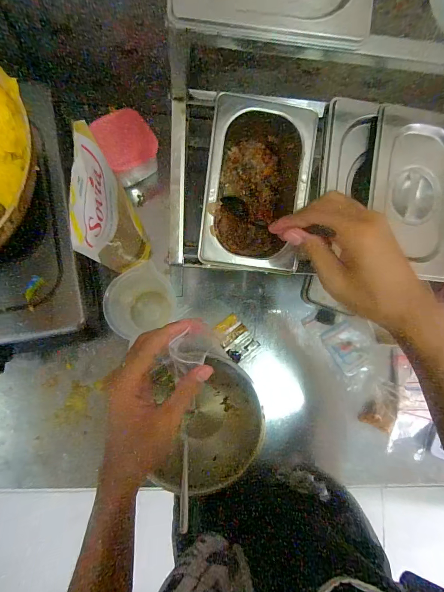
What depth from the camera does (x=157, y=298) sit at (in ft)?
1.810

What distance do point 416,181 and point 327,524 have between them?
1.512ft

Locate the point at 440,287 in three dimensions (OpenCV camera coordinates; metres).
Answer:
(0.432, -0.017, 0.627)

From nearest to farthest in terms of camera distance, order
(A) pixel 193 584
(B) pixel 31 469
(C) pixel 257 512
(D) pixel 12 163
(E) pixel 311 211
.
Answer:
1. (E) pixel 311 211
2. (A) pixel 193 584
3. (D) pixel 12 163
4. (C) pixel 257 512
5. (B) pixel 31 469

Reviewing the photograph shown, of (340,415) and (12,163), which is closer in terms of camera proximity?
(12,163)

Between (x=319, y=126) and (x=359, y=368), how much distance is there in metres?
0.404

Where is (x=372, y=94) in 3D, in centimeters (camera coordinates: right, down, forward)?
(25.4, -34.1, 53.7)

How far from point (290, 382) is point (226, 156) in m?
0.376

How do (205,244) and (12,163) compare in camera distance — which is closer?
(205,244)

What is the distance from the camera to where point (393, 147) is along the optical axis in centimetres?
34.1

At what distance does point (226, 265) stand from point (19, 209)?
239 mm

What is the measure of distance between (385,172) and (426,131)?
0.057 m

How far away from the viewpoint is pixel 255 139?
15.63 inches

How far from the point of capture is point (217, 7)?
0.829ft

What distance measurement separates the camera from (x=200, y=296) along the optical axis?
565 millimetres

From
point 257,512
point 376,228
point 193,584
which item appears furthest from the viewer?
point 257,512

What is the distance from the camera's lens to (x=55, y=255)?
1.439 feet

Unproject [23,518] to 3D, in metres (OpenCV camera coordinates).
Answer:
(-0.811, 0.911, 1.297)

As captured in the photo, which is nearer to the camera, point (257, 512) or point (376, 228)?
point (376, 228)

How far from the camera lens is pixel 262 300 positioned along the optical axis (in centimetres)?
57.4

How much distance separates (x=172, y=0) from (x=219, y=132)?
0.363ft

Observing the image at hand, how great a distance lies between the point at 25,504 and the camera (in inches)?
51.52

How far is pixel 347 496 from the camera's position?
464mm
